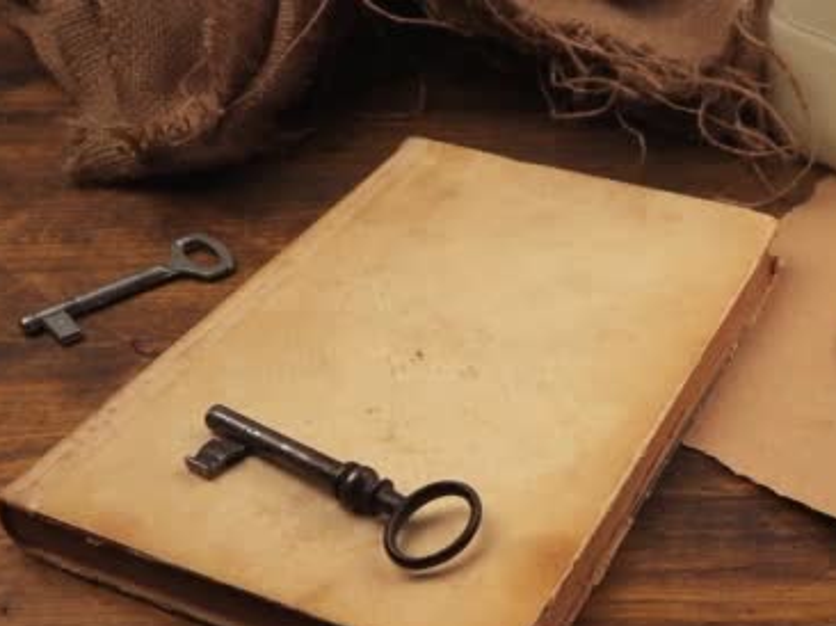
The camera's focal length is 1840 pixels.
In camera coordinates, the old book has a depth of 20.2 inches.
